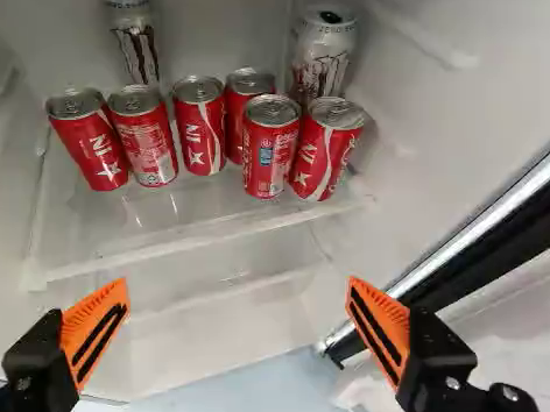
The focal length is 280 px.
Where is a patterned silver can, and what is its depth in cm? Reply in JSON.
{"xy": [128, 4], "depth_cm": 29.5}
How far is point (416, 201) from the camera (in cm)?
28.0
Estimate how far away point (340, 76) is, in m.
0.30
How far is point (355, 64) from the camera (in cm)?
30.9
